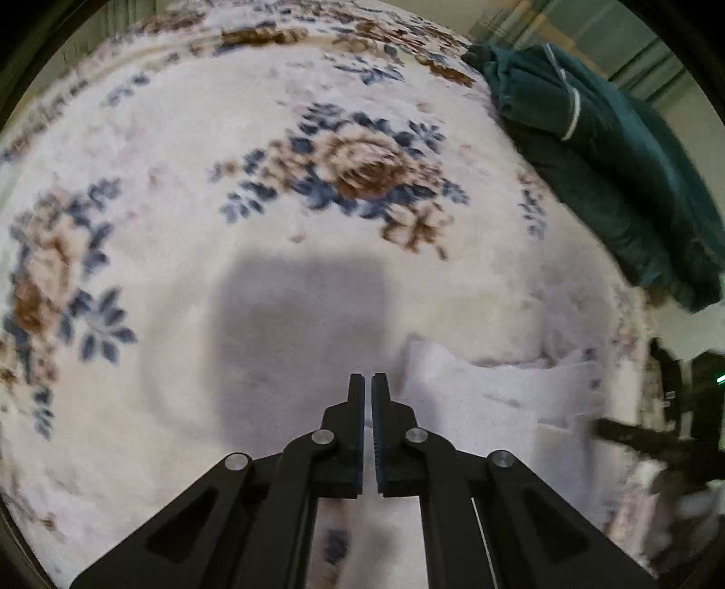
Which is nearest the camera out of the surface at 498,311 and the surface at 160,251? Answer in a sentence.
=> The surface at 160,251 is in front.
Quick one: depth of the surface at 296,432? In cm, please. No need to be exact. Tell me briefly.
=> 16cm from the camera.
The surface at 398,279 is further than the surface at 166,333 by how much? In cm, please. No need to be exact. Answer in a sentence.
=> The gap is 7cm.
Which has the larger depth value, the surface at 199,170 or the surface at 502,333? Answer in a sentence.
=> The surface at 502,333 is farther.
